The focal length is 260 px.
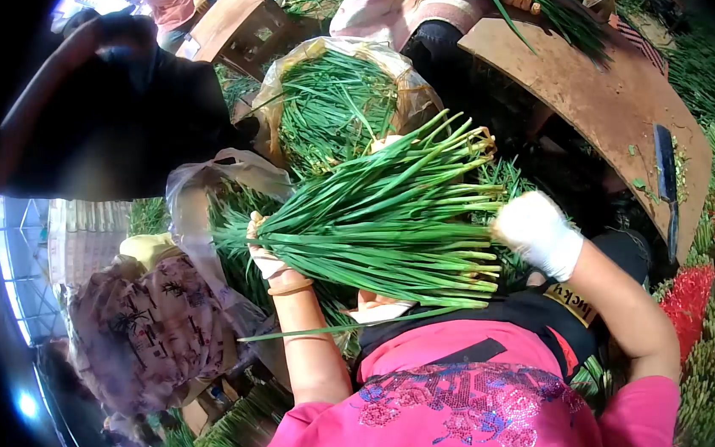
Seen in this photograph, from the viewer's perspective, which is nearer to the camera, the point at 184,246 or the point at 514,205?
the point at 514,205

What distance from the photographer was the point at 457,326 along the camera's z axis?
1.031ft

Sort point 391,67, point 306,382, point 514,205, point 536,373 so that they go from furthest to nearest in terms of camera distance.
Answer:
point 391,67 → point 306,382 → point 514,205 → point 536,373

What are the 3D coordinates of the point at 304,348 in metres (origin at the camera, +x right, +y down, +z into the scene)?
(-0.080, 0.180, 0.345)

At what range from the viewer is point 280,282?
0.39 m

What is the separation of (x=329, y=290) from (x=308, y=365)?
0.29 m

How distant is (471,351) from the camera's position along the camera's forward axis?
0.856ft

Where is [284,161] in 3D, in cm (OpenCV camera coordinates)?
(-24.5, -20.7, 83.5)

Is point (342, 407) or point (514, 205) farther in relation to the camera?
point (514, 205)

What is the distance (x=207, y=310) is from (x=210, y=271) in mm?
116

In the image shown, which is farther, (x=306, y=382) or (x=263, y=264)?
(x=263, y=264)

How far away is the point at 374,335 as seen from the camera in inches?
15.77

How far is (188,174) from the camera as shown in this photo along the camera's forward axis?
484mm

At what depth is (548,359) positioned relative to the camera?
0.865ft

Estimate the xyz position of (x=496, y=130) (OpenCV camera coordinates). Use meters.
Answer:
(0.463, -0.323, 0.758)

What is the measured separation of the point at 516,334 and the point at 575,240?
0.15 m

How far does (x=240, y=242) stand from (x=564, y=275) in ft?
1.65

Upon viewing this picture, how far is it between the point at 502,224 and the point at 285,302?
33.3cm

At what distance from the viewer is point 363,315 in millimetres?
432

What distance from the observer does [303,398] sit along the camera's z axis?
0.996 feet

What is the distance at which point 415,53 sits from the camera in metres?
0.83

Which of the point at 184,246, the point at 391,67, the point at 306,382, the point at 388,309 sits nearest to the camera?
the point at 306,382

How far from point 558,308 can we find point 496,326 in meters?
0.15
